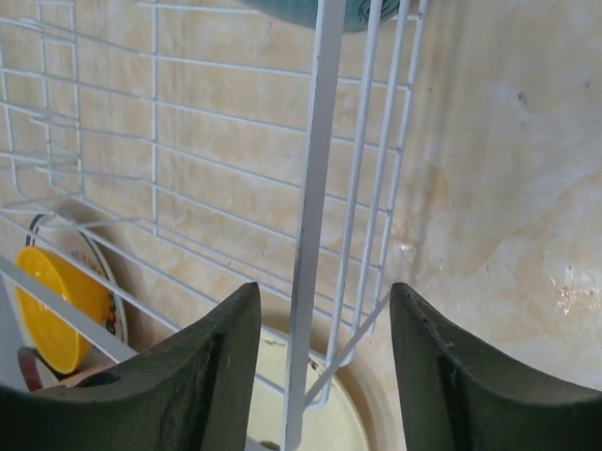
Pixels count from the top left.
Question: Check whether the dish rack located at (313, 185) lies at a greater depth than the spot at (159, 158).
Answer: nope

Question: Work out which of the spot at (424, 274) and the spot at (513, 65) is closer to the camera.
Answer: the spot at (513, 65)

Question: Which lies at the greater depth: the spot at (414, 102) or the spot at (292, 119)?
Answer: the spot at (292, 119)

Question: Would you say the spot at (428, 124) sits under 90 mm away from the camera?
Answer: nope

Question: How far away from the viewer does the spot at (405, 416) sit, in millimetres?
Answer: 115 mm

